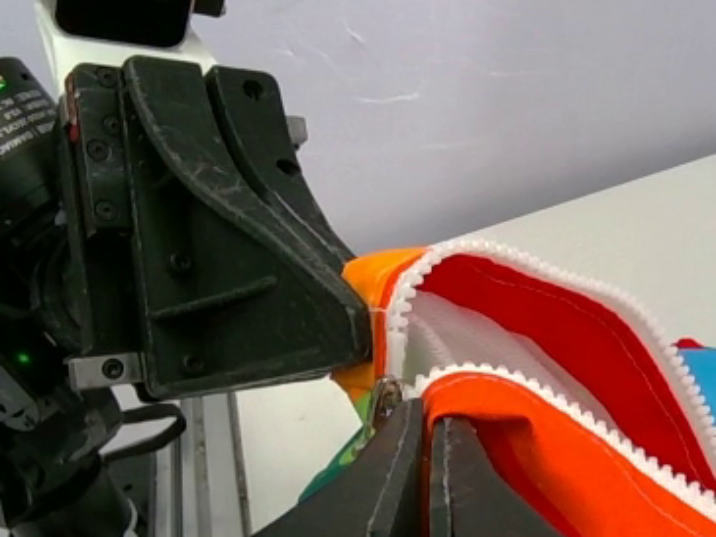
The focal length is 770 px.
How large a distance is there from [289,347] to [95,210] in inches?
2.91

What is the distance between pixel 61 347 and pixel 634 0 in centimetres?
64.5

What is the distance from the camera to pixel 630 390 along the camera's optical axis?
183 mm

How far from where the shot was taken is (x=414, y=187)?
0.790 meters

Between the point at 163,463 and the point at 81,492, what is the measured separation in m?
0.127

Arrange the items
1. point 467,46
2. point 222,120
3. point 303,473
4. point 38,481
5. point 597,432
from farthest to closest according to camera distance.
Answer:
point 467,46 > point 303,473 > point 38,481 > point 222,120 > point 597,432

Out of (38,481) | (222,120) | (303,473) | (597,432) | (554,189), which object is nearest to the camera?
(597,432)

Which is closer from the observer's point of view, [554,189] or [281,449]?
[281,449]

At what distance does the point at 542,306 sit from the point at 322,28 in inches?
22.75

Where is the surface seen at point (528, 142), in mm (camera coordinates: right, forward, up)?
(177, 792, 130)

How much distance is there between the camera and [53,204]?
300 millimetres

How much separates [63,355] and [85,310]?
5.19 inches

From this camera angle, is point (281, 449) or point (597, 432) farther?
point (281, 449)

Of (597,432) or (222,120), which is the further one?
(222,120)

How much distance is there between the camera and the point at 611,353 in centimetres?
18.4

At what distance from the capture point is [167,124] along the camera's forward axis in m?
0.223

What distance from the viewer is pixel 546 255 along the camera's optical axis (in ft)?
2.292

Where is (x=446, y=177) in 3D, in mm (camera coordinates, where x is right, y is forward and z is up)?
(91, 791, 92)

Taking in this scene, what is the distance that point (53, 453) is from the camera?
0.419 metres

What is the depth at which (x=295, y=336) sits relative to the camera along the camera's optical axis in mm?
193

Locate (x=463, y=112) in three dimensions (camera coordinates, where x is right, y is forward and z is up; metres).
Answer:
(0.106, 0.767, 0.153)

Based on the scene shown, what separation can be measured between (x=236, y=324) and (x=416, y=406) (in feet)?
0.276

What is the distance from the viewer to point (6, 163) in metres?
0.293
